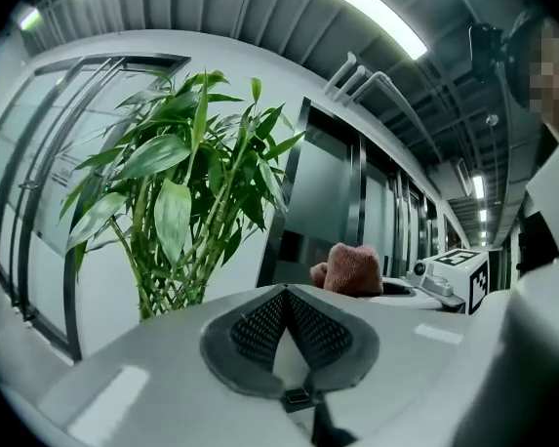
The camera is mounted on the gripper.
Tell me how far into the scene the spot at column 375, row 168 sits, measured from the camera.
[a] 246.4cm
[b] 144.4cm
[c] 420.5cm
[b] 144.4cm
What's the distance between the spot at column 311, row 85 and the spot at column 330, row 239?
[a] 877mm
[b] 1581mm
[b] 1581mm
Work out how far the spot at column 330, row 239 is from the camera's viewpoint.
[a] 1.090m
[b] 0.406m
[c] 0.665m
[a] 1.090m
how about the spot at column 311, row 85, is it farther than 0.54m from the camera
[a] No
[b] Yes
[b] Yes
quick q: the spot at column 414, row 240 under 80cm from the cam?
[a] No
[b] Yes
[a] No
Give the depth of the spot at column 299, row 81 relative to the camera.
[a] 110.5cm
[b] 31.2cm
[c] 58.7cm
[a] 110.5cm
